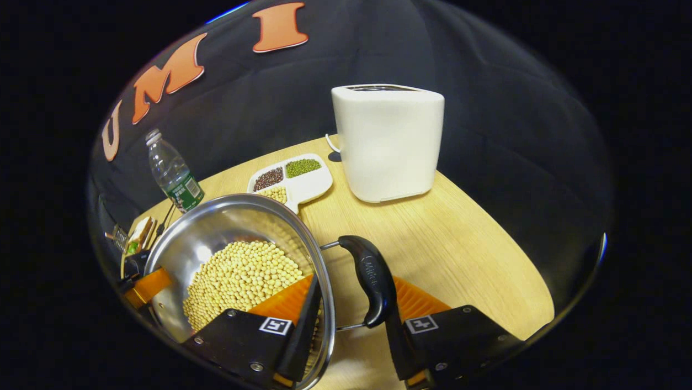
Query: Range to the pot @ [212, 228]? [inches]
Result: 7.2 inches
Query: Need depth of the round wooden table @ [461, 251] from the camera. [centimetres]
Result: 16.1 centimetres
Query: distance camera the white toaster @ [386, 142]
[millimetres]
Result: 175 millimetres
